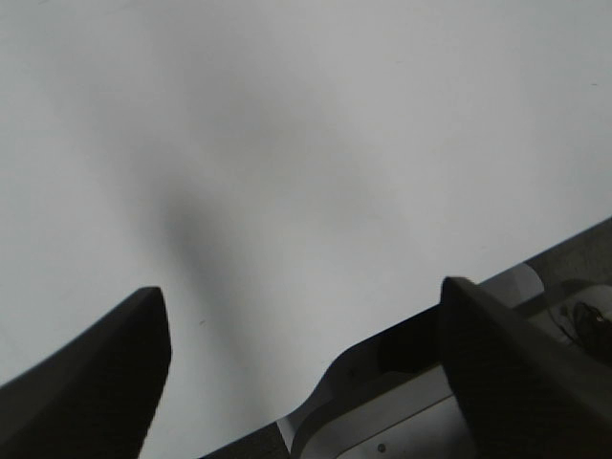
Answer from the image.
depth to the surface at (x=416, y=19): 12.9 in
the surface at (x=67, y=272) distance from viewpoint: 11.4 in
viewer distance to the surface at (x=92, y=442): 3.2 in
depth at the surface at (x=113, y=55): 11.5 in
